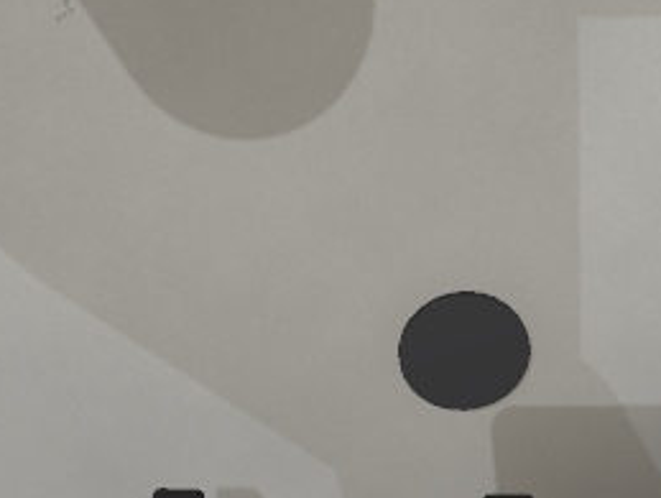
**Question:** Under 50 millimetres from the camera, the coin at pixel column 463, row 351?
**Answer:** nope

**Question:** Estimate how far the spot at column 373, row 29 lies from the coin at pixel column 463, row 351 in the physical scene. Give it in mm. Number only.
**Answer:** 48

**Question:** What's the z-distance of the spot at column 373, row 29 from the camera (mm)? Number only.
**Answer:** 94

